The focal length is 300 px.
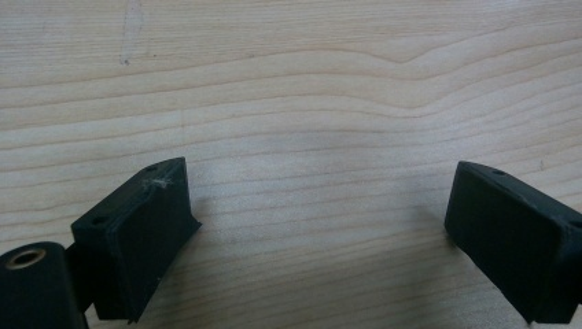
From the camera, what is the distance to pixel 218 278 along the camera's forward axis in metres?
0.094

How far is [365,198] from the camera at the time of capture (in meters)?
0.106

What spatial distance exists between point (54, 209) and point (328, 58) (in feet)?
0.401

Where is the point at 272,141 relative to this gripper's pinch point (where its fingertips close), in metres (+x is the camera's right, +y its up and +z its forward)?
(-0.017, 0.016, 0.002)

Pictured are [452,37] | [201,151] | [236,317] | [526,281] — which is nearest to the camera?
[526,281]

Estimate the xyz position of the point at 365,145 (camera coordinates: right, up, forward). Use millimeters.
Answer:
(29, 7, 115)

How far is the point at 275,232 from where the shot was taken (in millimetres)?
101

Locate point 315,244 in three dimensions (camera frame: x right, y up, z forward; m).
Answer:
(0.008, -0.026, 0.099)

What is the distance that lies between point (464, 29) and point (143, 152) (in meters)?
0.155

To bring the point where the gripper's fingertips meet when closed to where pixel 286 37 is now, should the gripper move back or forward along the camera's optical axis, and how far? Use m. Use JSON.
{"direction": "forward", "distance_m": 0.026}

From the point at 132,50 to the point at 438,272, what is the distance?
6.02 inches

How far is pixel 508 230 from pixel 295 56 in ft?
0.340

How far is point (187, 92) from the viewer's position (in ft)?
0.410

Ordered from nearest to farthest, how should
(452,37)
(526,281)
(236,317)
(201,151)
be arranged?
(526,281) < (236,317) < (201,151) < (452,37)

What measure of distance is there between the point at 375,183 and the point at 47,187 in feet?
0.389

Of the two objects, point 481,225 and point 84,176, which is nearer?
point 481,225

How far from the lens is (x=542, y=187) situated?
0.349 ft

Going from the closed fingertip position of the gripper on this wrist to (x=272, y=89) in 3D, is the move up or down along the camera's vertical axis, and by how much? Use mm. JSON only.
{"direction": "up", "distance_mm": 39}

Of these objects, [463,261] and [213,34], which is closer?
[463,261]

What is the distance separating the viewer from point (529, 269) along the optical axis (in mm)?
64

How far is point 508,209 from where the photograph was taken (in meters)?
0.068

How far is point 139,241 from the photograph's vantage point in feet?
0.214

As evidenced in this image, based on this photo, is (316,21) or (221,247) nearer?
(221,247)

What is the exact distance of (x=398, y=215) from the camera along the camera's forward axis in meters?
0.102

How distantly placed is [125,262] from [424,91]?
0.402ft

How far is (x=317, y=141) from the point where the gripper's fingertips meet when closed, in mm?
16

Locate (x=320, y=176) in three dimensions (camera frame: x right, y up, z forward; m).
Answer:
(0.011, -0.004, 0.109)
